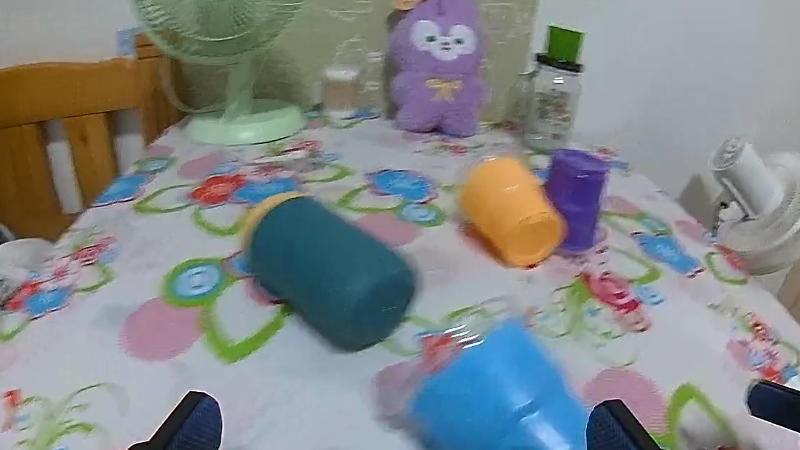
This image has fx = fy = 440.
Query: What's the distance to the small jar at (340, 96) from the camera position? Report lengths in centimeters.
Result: around 62.2 cm
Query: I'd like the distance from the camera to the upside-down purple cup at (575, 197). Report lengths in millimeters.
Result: around 343 mm
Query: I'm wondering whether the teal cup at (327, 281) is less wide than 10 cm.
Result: yes
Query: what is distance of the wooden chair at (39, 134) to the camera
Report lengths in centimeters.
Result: around 56.6 cm
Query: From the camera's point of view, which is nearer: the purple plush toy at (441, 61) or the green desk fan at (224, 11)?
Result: the green desk fan
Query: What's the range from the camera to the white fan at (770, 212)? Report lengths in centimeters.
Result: around 62.7 cm
